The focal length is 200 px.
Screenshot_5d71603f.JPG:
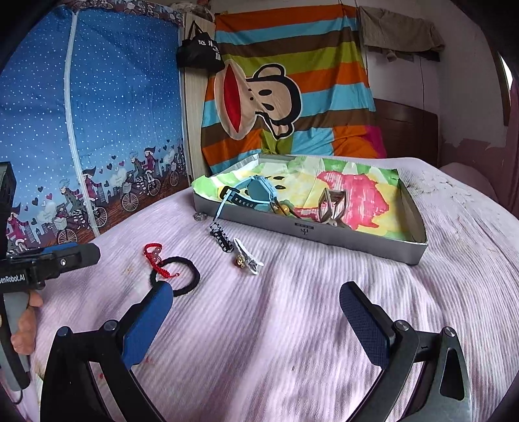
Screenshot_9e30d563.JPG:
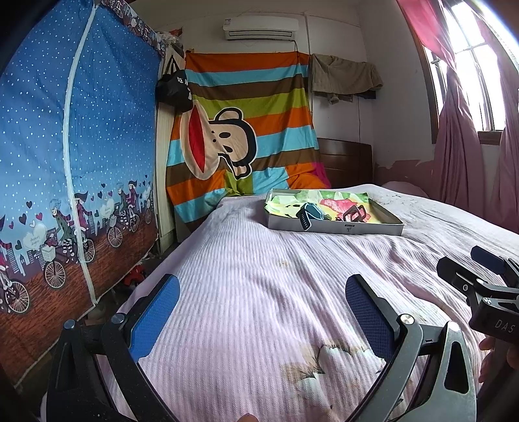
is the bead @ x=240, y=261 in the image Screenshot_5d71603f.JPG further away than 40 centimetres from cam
nope
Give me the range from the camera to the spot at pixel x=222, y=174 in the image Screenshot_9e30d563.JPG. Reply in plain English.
The spot at pixel x=222, y=174 in the image Screenshot_9e30d563.JPG is at a depth of 140.9 centimetres.
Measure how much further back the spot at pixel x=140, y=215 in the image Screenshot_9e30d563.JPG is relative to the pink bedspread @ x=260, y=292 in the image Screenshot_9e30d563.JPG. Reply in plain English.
Measured from the camera, the spot at pixel x=140, y=215 in the image Screenshot_9e30d563.JPG sits behind the pink bedspread @ x=260, y=292 in the image Screenshot_9e30d563.JPG by 72.5 centimetres.
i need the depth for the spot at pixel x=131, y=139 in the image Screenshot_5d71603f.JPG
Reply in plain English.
Seen from the camera, the spot at pixel x=131, y=139 in the image Screenshot_5d71603f.JPG lies at a depth of 74.9 centimetres.
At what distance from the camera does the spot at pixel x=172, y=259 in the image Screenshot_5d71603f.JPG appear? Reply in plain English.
The z-distance from the camera to the spot at pixel x=172, y=259 in the image Screenshot_5d71603f.JPG is 20.8 centimetres.
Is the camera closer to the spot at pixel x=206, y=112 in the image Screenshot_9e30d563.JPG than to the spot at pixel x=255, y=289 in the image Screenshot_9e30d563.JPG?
nope
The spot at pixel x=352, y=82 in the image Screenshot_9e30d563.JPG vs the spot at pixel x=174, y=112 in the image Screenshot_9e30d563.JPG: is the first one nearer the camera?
nope
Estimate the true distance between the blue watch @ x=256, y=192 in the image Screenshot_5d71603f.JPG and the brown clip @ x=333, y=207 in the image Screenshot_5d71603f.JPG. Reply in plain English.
The straight-line distance between the blue watch @ x=256, y=192 in the image Screenshot_5d71603f.JPG and the brown clip @ x=333, y=207 in the image Screenshot_5d71603f.JPG is 11.6 centimetres.
